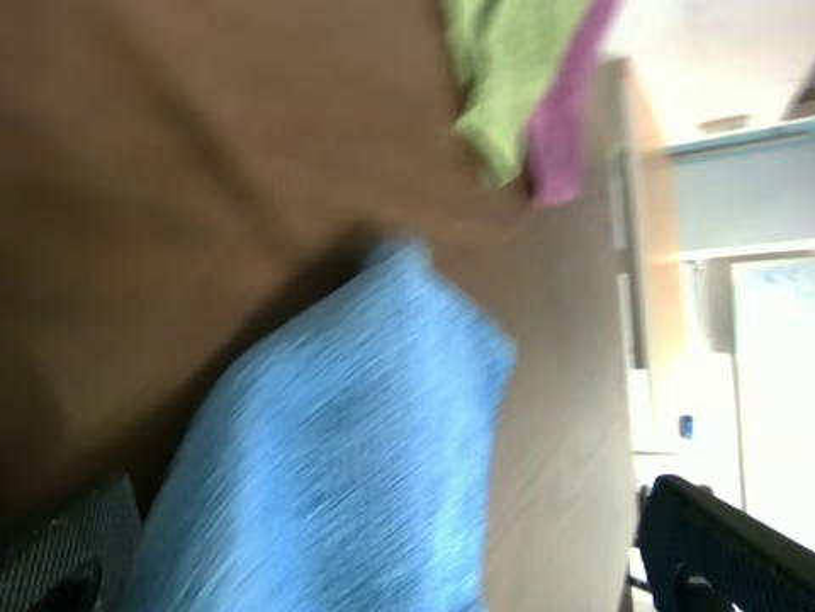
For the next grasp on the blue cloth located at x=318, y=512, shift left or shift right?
left

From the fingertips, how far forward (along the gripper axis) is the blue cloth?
approx. 42 millimeters

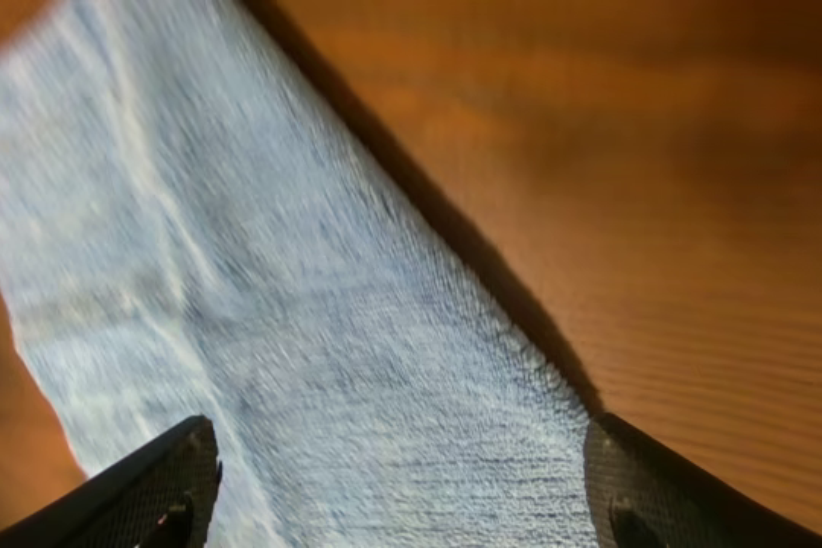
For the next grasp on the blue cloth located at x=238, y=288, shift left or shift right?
left

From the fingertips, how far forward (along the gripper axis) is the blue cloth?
approx. 110 millimeters

